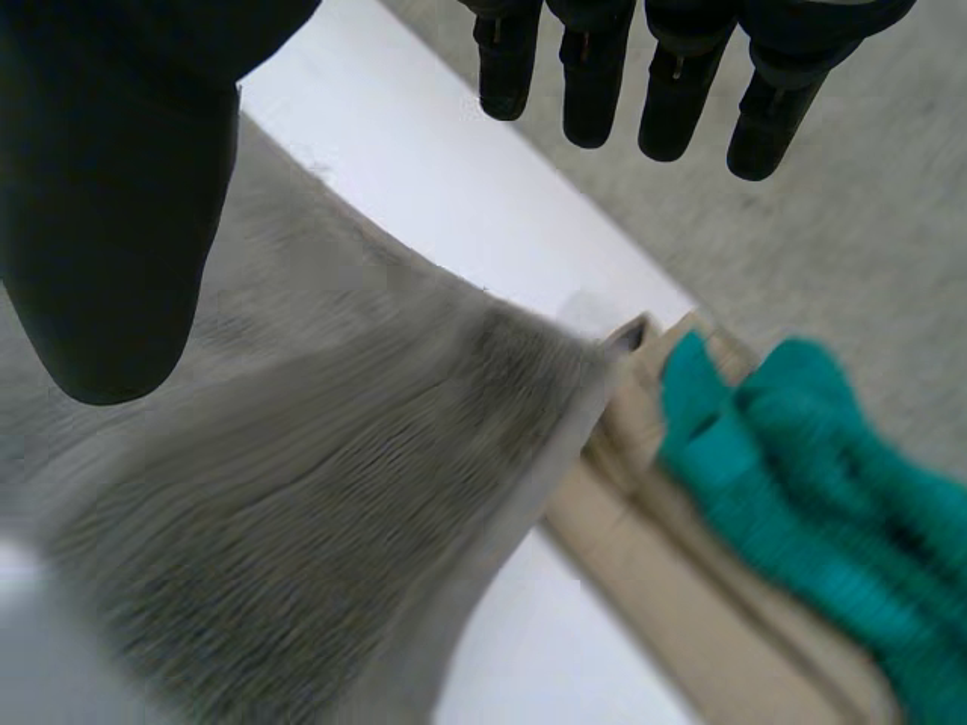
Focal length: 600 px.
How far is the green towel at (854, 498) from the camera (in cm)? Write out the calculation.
Actual span ~ 6.6 cm
Opposite edges: (774, 581), (899, 453)
Span in pixels = sqrt((899 - 774)**2 + (581 - 453)**2) = 179 px
Distance from the camera = focal length * actual span / span in pixels = 600 * 6.6 / 179 = 22.1 cm
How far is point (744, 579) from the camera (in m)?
0.239
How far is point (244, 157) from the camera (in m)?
0.298
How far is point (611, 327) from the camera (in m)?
0.441
